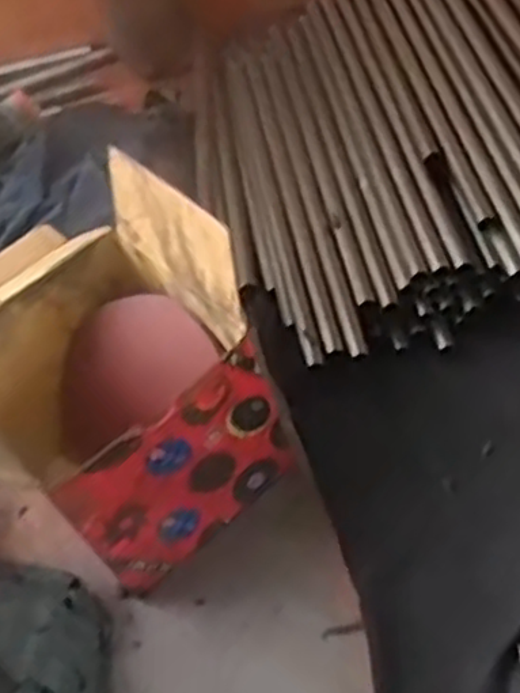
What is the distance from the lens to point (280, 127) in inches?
26.99

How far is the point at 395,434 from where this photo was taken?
517 millimetres

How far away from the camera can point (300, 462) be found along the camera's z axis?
1.725ft

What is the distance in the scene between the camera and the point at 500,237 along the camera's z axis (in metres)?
0.54

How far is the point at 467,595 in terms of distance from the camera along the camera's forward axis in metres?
0.45

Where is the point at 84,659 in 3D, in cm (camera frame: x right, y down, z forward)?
(-9.2, 16.7, 45.8)

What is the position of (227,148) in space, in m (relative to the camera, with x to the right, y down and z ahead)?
(-0.022, -0.152, 0.694)

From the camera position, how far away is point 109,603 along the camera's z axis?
49.8cm

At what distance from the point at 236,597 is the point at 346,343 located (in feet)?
0.55

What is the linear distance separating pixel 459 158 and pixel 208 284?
23.3 centimetres

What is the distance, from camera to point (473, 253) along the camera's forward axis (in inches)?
21.90

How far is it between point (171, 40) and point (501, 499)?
54.2 centimetres

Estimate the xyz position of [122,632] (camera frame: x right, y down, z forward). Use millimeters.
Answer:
(-76, 162, 485)

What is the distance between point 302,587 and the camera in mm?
474

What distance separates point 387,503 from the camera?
49.0 centimetres

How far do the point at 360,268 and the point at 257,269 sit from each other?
0.273 feet

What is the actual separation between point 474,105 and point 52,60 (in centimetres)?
45.0

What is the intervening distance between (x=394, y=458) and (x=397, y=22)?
37.6 cm
